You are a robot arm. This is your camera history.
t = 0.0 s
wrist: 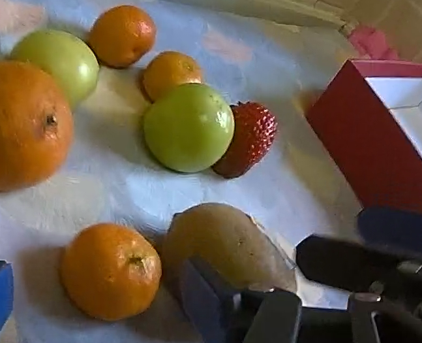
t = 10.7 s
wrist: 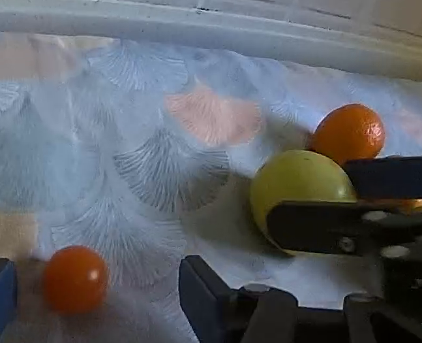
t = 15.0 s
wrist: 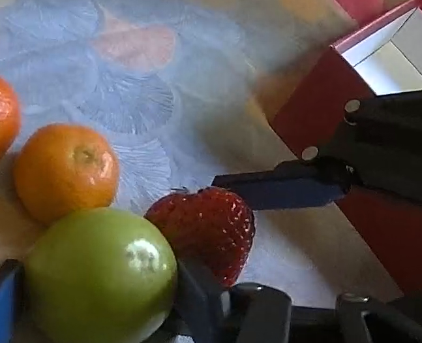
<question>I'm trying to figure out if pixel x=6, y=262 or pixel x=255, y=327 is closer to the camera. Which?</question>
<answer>Pixel x=255, y=327.</answer>
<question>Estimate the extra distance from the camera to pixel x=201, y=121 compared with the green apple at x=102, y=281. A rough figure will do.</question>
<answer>123 millimetres.</answer>
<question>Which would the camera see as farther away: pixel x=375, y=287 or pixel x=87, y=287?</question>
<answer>Pixel x=375, y=287.</answer>
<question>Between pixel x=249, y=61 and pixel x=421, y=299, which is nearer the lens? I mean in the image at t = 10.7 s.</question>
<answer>Pixel x=421, y=299.</answer>
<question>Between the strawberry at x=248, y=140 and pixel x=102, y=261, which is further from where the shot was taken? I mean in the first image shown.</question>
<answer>The strawberry at x=248, y=140.</answer>
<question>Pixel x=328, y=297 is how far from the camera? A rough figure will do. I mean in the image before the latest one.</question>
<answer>208 millimetres.</answer>
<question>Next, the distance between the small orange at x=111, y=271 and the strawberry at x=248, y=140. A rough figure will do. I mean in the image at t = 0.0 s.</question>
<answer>137 millimetres.</answer>
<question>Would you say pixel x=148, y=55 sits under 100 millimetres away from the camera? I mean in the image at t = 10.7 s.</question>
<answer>No.</answer>
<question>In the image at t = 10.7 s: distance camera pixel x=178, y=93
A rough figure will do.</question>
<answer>247 millimetres.</answer>
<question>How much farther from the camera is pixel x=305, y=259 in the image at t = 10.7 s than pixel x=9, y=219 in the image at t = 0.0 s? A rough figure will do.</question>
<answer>32 millimetres.</answer>
